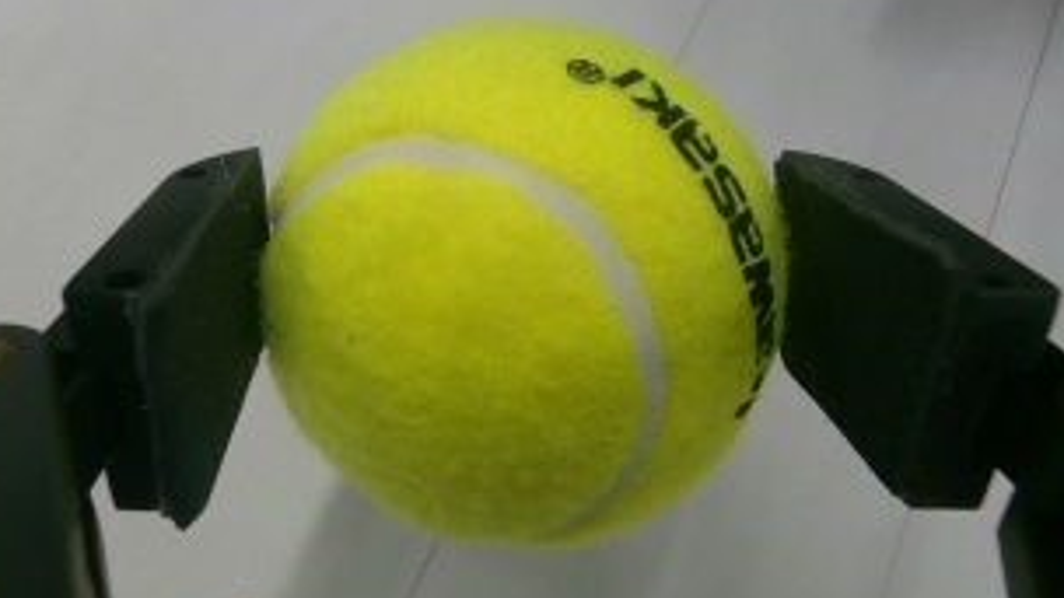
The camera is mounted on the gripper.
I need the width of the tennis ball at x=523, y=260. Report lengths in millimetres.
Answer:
65 mm
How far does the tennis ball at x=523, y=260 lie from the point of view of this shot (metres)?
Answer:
0.082 m
